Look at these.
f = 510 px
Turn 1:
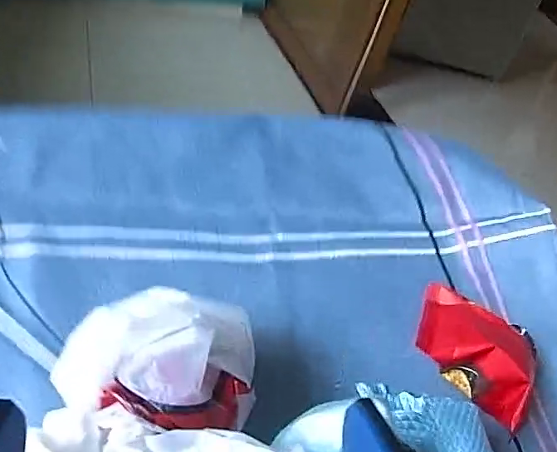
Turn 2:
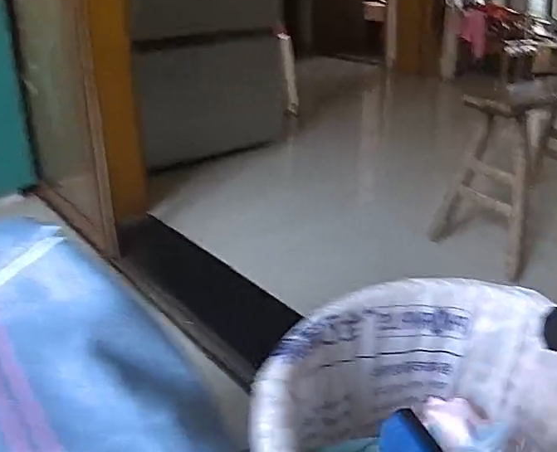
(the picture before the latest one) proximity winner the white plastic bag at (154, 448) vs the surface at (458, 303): The white plastic bag at (154, 448)
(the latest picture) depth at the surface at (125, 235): 143.9 cm
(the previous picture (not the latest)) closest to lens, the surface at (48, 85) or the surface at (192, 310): The surface at (192, 310)
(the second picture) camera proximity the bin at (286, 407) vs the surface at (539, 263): The bin at (286, 407)
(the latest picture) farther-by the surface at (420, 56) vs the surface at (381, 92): 59.5 cm
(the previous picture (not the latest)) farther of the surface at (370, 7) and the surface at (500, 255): The surface at (370, 7)
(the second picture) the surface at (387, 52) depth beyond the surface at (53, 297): 386.3 cm
